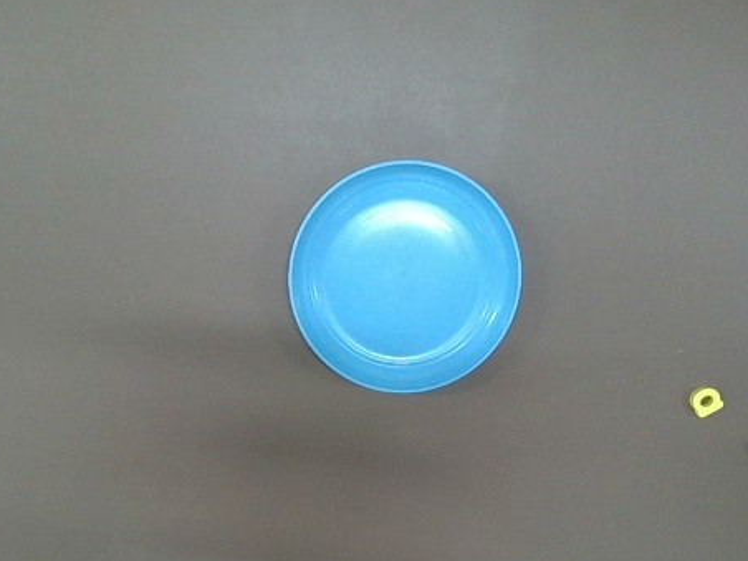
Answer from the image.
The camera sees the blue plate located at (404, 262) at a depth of 56 cm.
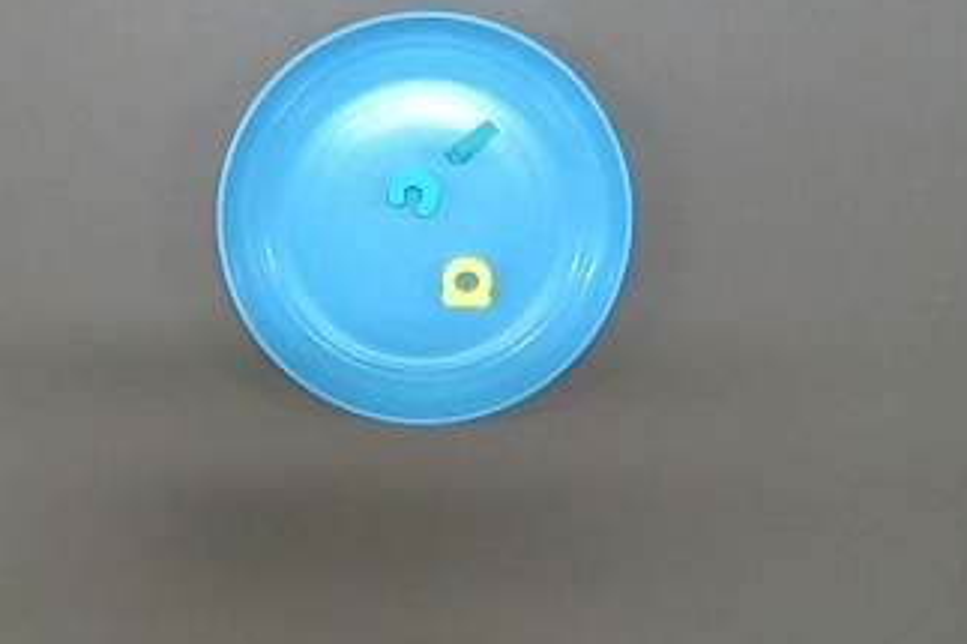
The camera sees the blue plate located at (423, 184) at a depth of 57 cm.
